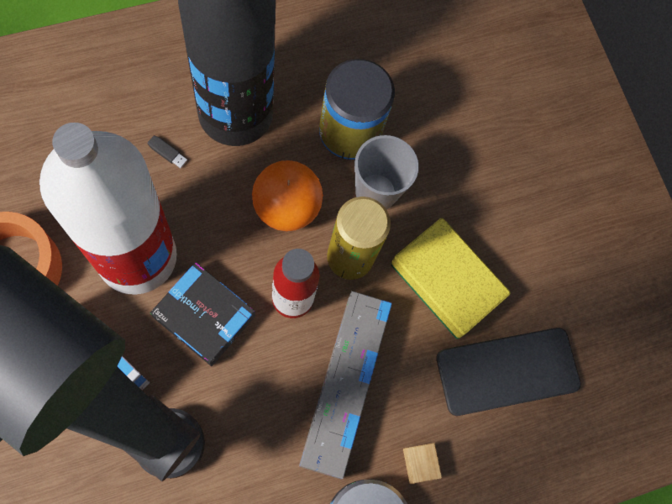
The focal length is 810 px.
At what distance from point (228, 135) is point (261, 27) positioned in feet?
0.686

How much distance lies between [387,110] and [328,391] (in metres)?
0.301

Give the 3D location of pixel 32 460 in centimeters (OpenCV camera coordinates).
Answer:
(-31.0, 21.3, 82.7)

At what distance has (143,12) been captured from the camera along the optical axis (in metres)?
0.979

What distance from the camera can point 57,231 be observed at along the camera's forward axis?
35.24 inches

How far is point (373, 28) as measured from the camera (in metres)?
1.000

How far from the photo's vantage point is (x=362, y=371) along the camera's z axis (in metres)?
0.845

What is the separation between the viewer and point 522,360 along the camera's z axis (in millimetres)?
891

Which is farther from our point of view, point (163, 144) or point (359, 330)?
point (163, 144)

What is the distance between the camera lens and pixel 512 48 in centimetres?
100.9

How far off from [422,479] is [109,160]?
0.453 metres

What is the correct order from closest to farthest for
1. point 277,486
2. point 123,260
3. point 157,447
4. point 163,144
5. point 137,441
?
1. point 137,441
2. point 157,447
3. point 123,260
4. point 277,486
5. point 163,144

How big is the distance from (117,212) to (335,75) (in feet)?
1.010

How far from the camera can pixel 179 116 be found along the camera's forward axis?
3.102 feet

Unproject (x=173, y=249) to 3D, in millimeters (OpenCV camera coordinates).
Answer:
(-174, -2, 868)

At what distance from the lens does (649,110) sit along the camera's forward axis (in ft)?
3.158

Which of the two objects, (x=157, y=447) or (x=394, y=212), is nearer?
(x=157, y=447)

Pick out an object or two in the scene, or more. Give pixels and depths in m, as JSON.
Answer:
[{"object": "cup", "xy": [385, 169], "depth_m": 0.928}, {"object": "plug", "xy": [166, 151], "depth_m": 0.922}, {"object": "sponge", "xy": [449, 278], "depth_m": 0.886}, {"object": "can", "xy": [354, 106], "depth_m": 0.847}]
